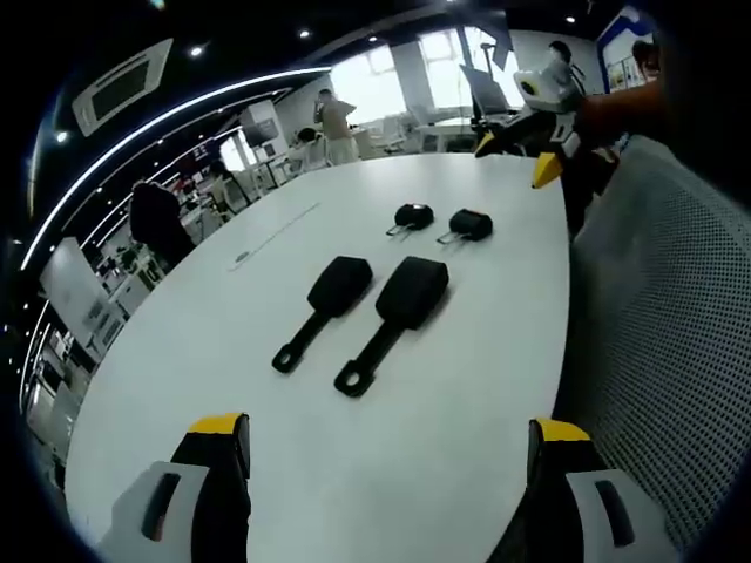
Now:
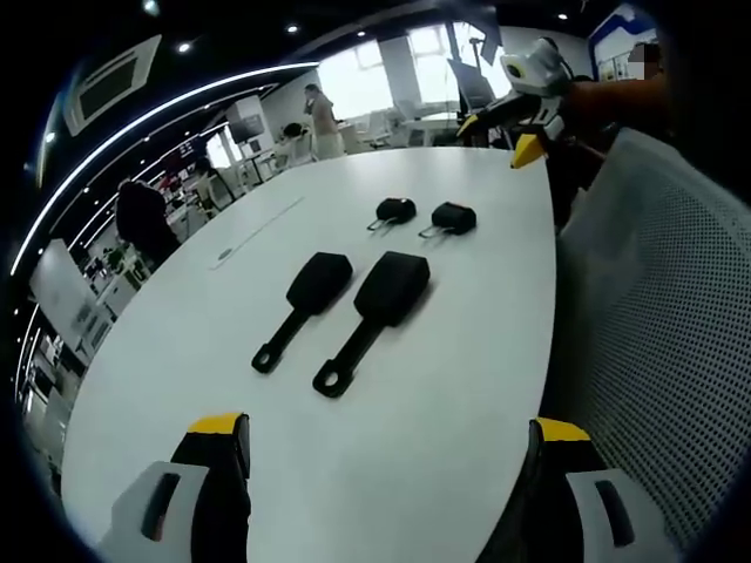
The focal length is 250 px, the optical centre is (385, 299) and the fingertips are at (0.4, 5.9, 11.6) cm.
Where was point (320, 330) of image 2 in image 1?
[342, 331]
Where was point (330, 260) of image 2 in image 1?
[350, 264]
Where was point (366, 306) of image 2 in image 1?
[387, 309]
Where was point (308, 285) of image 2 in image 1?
[328, 288]
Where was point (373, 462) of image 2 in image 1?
[392, 462]
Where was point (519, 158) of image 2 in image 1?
[539, 179]
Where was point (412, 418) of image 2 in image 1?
[432, 418]
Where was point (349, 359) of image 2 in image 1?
[370, 360]
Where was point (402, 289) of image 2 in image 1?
[422, 293]
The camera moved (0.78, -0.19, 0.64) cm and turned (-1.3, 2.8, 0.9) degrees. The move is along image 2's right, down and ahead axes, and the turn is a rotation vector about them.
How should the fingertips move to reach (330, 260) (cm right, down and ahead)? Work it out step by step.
Match in image 1: (350, 264)
Lens distortion: small
Corrected for the turn = (350, 264) rotated by (1.3, -2.8, -0.9) degrees = (337, 259)
Disparity in x = 337 − 330 = 7 px, too small to triangulate
Depth by eye ≈ 27.6 cm
Right of the camera ≈ -6.3 cm
Down from the camera ≈ -4.3 cm
Offset = (right, down, depth) − fingertips = (-6.3, -4.3, 27.6) − (0.4, 5.9, 11.6) = (-6.7, -10.2, 16.0) cm
Would closing now pinch that exact spot? no
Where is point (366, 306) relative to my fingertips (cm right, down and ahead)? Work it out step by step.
Match in image 1: (387, 309)
Lens distortion: small
Corrected for the turn = (387, 309) rotated by (1.3, -2.8, -0.9) degrees = (375, 303)
Disparity in x = 375 − 366 = 9 px, too small to triangulate
Depth by eye ≈ 22.7 cm
Right of the camera = (x − centre x) × depth / focal length = (366 − 385) × 22.7 / 250 = -1.7 cm
Down from the camera = (y − centre y) × depth / focal length = (306 − 299) × 22.7 / 250 = 0.6 cm
Offset = (right, down, depth) − fingertips = (-1.7, 0.6, 22.7) − (0.4, 5.9, 11.6) = (-2.1, -5.3, 11.1) cm
Would closing now pinch that exact spot? no
